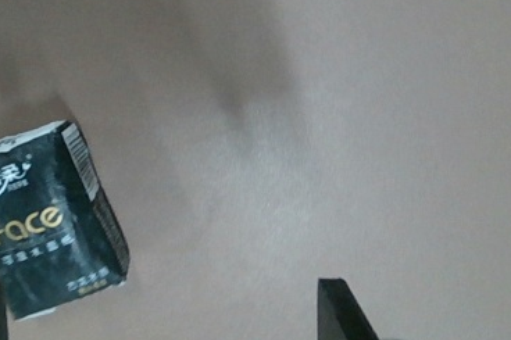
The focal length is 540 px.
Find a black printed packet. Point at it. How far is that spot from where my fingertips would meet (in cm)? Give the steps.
Where the fingertips would meet: pixel (162, 290), depth: about 16.4 cm
Black printed packet: pixel (29, 193), depth: about 21.1 cm
Forward = object depth - fingertip depth = 21.1 - 16.4 = 4.7 cm
Right of the fingertips: about -5.5 cm
Down from the fingertips: about -2.1 cm
Straight-line distance = sqrt(forward^2 + right^2 + down^2) = sqrt(4.7^2 + (-5.5)^2 + (-2.1)^2) = 7.5 cm
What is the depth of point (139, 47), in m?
0.230
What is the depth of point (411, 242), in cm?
24.8
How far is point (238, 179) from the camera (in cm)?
24.1
